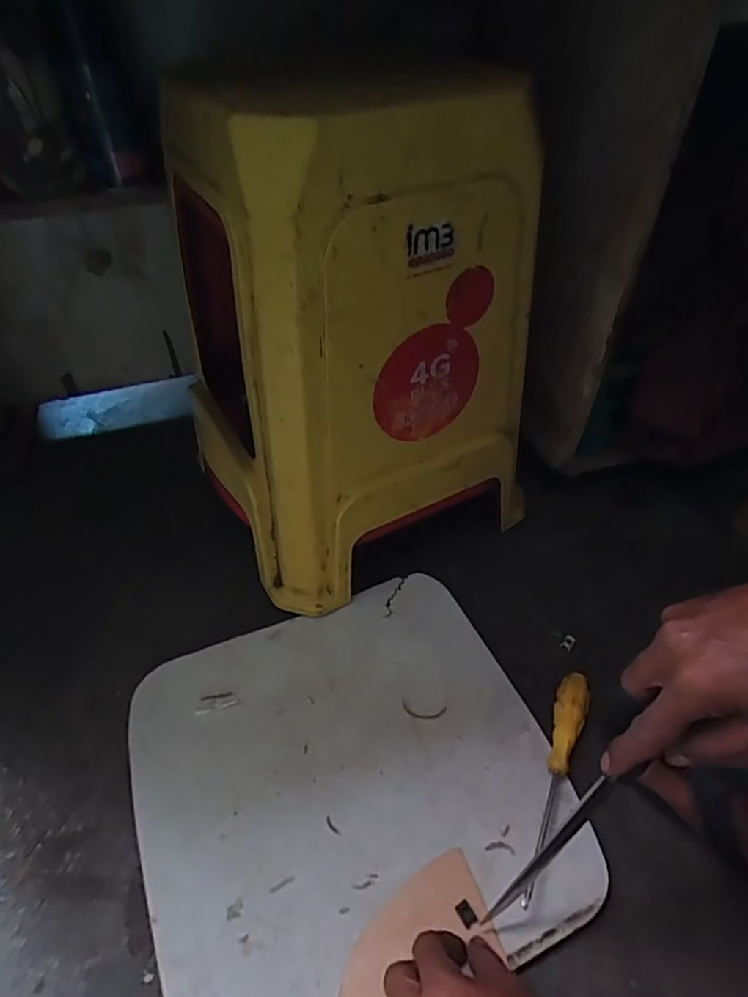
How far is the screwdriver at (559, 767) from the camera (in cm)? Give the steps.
Edge pixels: (574, 673), (527, 908)
Physical size parallel to the image plane: about 22.7 cm
Size in the image = sqrt((574 - 527)^2 + (908 - 673)^2) = 240 px
Focal length: about 540 px
Depth = focal length * physical size / size in the image = 540 * 22.7 / 240 = 51.1 cm
